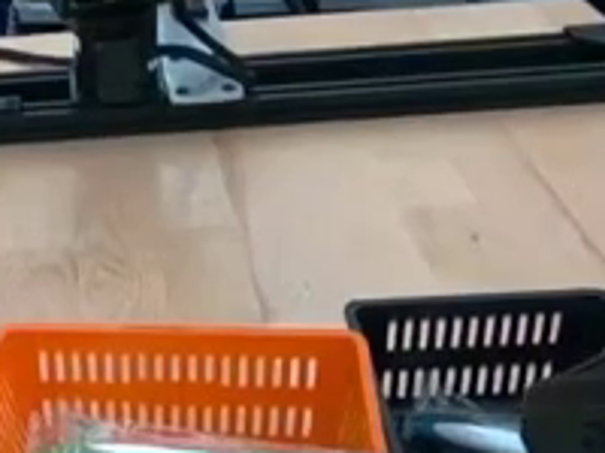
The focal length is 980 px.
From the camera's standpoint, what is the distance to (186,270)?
1.758 feet

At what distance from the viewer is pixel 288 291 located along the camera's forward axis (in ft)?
1.726

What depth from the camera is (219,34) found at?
0.789 metres

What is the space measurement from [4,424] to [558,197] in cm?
37.0

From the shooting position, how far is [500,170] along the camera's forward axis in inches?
25.33

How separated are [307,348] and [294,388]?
19 mm

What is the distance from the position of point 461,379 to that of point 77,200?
258mm

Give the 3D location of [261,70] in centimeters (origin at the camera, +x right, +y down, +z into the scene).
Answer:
(-3.2, -10.7, 70.4)

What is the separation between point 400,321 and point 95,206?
0.227 meters

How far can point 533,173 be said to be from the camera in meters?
0.642

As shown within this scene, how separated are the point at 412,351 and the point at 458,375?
0.084 ft

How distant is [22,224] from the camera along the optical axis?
563 mm

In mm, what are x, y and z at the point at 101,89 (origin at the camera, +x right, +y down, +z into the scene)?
(-133, -92, 648)

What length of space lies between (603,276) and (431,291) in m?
0.089

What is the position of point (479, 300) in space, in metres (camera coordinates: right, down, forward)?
(0.071, 0.032, 0.440)

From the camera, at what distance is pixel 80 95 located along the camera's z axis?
2.140 feet

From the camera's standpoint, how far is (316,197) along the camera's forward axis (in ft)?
1.989

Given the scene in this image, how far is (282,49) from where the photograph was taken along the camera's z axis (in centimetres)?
76.1
